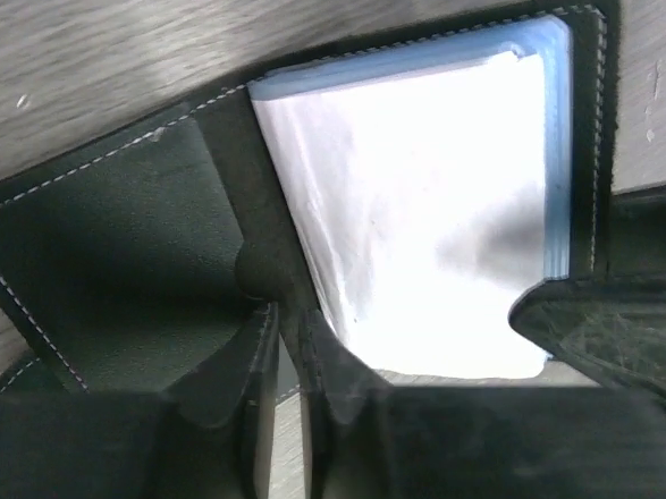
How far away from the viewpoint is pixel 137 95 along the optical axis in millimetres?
110

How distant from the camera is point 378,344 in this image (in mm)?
153

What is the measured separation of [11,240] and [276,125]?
67 mm

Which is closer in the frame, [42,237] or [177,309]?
[42,237]

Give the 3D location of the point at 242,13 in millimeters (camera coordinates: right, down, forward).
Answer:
(-22, -57, 116)

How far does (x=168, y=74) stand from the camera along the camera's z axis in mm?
112

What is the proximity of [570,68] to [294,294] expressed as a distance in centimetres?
9.4

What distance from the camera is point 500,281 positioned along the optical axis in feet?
0.425

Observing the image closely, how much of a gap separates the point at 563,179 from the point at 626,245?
0.033 meters

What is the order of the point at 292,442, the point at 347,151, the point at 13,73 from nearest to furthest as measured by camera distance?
the point at 13,73, the point at 347,151, the point at 292,442

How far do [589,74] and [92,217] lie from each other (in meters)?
0.113

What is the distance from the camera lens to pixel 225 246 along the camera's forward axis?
0.136 m

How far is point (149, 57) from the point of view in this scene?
4.26 inches

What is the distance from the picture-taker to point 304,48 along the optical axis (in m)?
0.129

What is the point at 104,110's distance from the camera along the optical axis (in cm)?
10.7

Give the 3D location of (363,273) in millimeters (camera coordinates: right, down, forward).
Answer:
(8, 7, 139)

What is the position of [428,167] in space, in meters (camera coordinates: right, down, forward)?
(0.022, -0.019, 0.116)

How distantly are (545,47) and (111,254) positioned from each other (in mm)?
106

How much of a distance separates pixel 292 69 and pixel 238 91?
15mm

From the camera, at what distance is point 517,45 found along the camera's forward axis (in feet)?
0.322

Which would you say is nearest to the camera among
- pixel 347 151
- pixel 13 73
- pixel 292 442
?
pixel 13 73

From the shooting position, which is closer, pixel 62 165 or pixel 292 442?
pixel 62 165

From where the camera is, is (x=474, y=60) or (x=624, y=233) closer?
(x=474, y=60)
